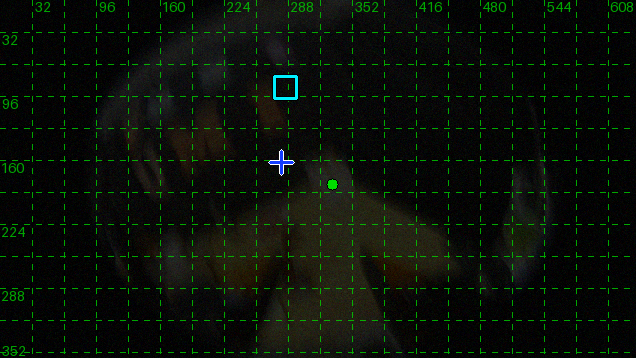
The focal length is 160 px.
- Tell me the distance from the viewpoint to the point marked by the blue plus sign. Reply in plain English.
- It's 0.852 metres away.
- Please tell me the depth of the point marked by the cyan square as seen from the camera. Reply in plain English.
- Its depth is about 0.714 metres.
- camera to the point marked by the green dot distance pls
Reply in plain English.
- 0.529 metres, roughly.
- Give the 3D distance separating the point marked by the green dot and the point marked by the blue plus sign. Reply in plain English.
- 0.430 metres
